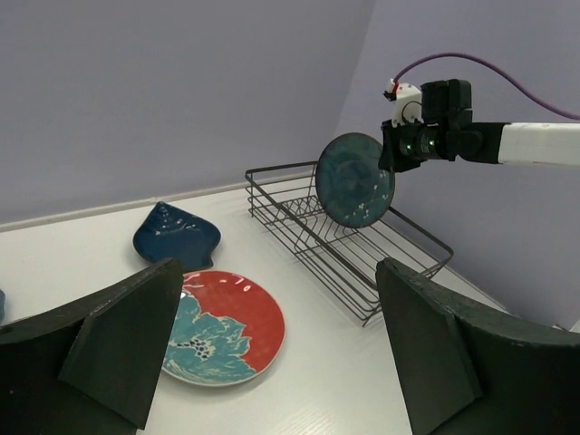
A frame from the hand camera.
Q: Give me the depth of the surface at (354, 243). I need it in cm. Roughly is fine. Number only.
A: 84
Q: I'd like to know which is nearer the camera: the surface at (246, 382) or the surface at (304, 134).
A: surface at (246, 382)
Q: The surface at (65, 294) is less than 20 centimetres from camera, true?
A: No
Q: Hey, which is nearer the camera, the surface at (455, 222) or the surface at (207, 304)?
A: surface at (207, 304)
